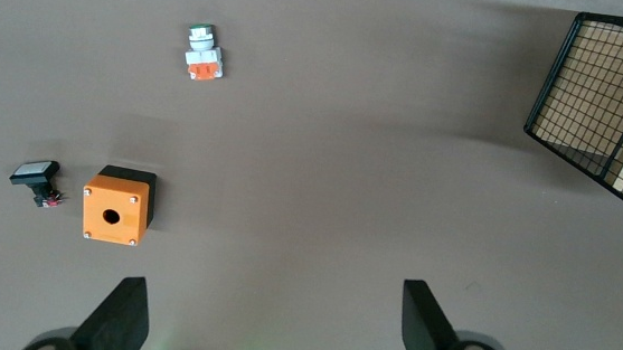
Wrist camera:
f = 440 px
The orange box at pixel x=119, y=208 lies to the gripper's left.
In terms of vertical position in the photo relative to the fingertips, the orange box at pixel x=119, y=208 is further up.
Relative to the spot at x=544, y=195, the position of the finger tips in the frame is lower.
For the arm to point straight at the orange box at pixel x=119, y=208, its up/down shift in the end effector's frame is 6 centimetres down.
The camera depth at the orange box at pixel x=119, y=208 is 54 centimetres.
